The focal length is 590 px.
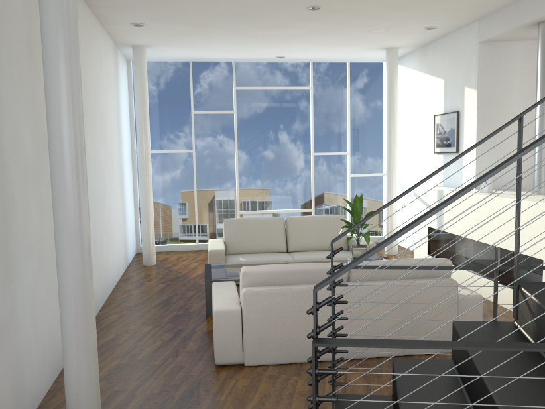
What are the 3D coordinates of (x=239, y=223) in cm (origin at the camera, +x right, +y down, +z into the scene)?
(-34, 20, 602)

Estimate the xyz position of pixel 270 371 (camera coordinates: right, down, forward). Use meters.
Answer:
(-0.01, 0.93, 3.24)

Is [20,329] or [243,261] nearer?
[20,329]

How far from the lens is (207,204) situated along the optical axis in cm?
771

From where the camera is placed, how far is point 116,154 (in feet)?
19.9

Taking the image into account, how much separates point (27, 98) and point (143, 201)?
3.67 metres

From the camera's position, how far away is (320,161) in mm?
7859

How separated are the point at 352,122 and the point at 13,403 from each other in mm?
6118

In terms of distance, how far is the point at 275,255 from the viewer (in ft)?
18.7

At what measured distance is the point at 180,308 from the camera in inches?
184

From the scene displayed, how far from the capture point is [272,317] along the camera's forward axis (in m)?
3.32

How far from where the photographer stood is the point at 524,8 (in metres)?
4.68

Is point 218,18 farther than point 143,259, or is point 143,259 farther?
point 143,259

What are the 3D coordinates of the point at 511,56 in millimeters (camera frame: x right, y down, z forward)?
(2198, -1364, 5422)

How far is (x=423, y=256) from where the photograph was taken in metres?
6.05

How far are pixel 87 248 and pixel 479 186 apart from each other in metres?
4.10

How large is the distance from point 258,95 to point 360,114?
4.55 ft

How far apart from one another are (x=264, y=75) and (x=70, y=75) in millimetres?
5374

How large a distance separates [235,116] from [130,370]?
481cm

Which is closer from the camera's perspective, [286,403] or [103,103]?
[286,403]

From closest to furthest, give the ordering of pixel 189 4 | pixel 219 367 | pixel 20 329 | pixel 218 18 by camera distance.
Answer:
pixel 20 329 → pixel 219 367 → pixel 189 4 → pixel 218 18

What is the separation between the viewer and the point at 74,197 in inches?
98.5

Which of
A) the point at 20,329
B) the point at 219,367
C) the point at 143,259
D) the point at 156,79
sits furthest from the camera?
the point at 156,79
